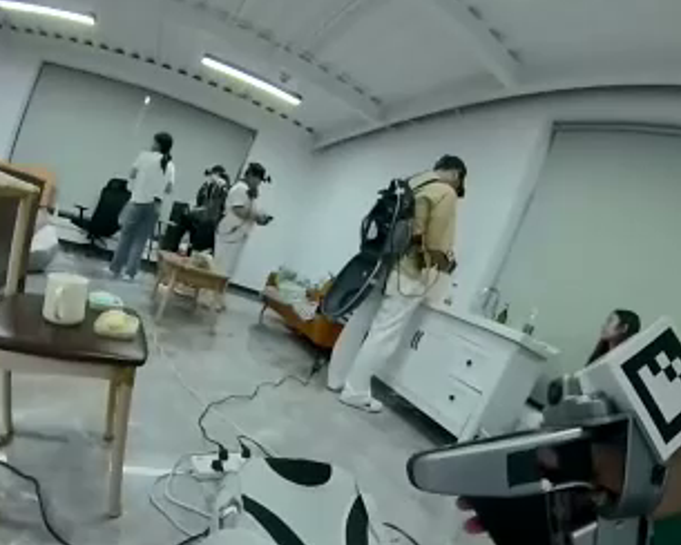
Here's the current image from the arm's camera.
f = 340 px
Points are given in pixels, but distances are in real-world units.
What distance is there between pixel (x=485, y=394) and pixel (x=123, y=177)?
17.1 feet

Of pixel (x=92, y=255) and pixel (x=242, y=99), which lies nearer to the camera?
Pixel (x=92, y=255)

Guess how far pixel (x=590, y=421) is from the lens.
0.5 feet

